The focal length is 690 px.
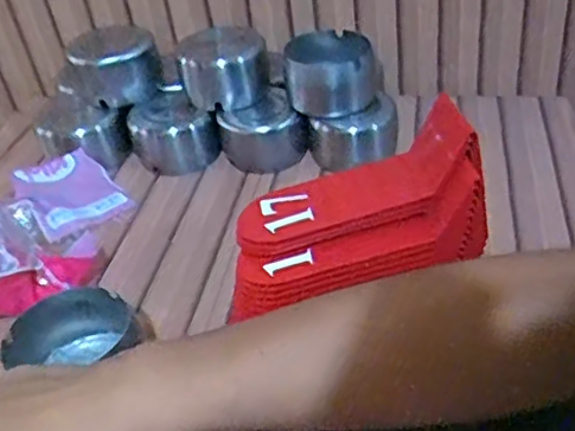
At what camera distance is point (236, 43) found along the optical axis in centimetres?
63.5

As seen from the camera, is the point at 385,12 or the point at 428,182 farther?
the point at 385,12

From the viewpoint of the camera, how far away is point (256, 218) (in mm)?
467

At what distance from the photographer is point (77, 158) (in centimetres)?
64.0

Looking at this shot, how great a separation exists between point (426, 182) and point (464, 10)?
0.331 meters

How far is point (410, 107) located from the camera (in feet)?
2.429

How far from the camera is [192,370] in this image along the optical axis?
1.117 ft

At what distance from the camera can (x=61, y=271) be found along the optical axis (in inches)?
20.29

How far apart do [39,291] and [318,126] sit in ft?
0.857

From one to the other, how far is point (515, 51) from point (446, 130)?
1.108 ft

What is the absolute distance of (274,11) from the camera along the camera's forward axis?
0.703 m

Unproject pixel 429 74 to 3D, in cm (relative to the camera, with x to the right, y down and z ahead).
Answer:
(15.1, -15.1, 71.8)

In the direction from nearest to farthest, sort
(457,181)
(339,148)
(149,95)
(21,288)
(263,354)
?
(263,354), (457,181), (21,288), (339,148), (149,95)

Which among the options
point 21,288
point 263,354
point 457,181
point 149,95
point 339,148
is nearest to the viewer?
point 263,354

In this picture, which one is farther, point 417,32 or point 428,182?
point 417,32

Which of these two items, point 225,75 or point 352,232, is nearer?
point 352,232

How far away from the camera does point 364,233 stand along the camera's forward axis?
0.438 meters

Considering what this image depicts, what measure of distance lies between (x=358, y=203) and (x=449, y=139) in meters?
0.072

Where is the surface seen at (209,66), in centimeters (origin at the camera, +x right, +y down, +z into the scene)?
(-6.9, -13.3, 62.6)

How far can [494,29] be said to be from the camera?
696mm

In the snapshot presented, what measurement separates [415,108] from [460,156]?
330mm

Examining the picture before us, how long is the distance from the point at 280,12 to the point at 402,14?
0.124 m

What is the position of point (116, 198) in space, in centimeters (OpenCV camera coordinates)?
(-15.1, -1.5, 63.2)
